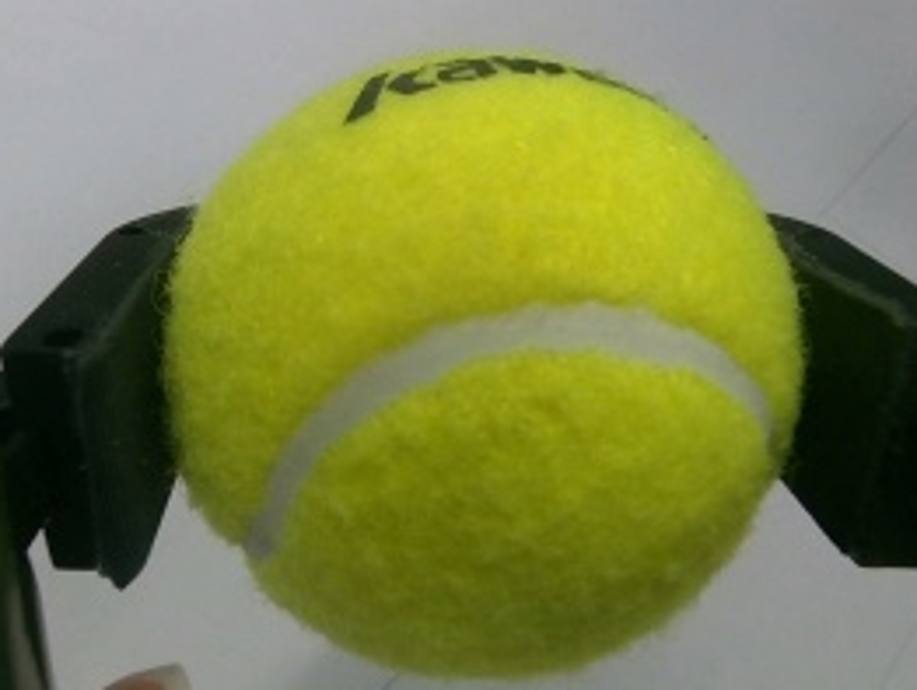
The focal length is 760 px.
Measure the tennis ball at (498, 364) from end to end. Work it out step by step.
Real size: about 6.8 cm
Edges: (166, 364), (799, 364)
Size in the image = 799 - 166 = 633 px
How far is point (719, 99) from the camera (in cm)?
31.1
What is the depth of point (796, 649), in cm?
19.9
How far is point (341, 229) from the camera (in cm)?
7.0
